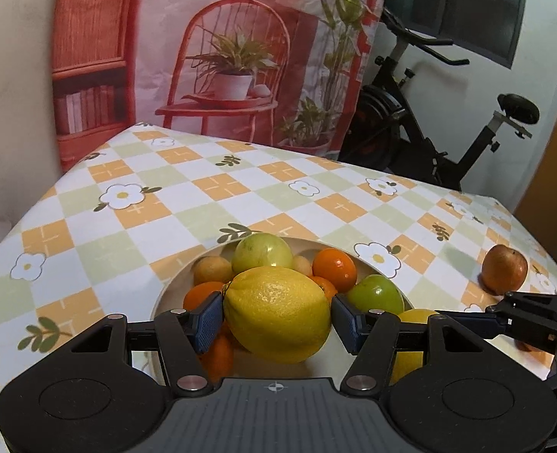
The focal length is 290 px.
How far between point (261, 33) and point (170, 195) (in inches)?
28.18

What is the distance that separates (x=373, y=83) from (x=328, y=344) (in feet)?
4.704

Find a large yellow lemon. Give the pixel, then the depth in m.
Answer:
[278,313], 0.129 m

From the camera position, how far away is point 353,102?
49.60 inches

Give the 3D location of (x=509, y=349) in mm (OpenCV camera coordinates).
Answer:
(252, 132, 216)

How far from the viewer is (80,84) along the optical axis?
0.492 m

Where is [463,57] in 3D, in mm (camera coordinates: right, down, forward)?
(973, -895, 1089)

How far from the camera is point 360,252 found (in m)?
0.304

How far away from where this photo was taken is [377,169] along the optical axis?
141.2cm

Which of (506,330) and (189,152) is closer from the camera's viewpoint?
(506,330)

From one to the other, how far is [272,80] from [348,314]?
95.5 cm

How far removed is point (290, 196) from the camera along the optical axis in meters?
0.372

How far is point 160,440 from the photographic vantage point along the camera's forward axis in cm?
4.0

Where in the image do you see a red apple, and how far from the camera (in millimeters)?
(504, 269), 260 millimeters

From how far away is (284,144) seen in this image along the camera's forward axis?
1135mm

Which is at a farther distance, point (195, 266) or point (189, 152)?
point (189, 152)

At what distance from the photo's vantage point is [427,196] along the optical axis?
0.479 meters

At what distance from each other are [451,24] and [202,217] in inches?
70.93

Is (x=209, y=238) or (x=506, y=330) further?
(x=209, y=238)
